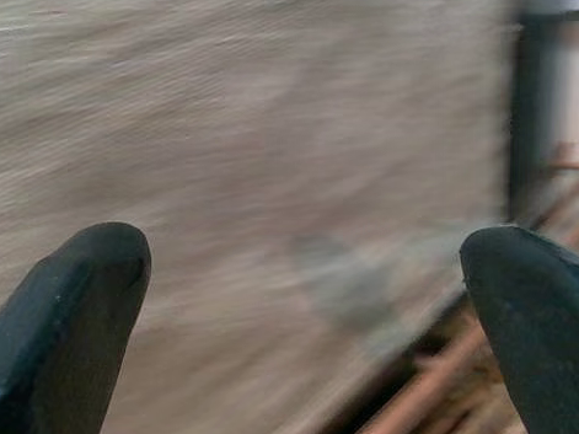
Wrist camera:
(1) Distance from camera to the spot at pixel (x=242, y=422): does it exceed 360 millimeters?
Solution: No.
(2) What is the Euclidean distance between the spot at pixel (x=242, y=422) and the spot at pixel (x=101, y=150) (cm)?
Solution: 13.5 centimeters.
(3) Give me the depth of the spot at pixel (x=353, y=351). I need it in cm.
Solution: 26.1 centimeters.
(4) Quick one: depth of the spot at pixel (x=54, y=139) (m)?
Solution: 0.117 meters.
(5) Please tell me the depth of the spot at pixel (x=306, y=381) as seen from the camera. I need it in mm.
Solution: 237 millimeters.
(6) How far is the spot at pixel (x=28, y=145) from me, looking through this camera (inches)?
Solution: 4.5 inches.
